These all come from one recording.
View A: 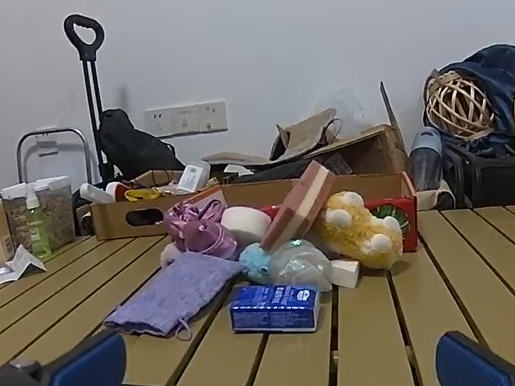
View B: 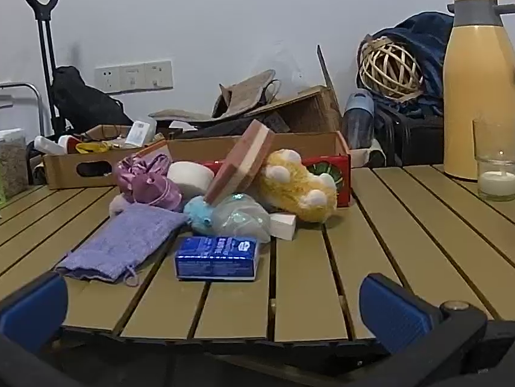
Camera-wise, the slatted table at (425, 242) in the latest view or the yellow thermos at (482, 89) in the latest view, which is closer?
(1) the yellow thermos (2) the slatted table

(2)

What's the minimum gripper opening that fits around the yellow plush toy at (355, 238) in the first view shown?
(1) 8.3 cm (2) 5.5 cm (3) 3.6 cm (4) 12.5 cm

(2)

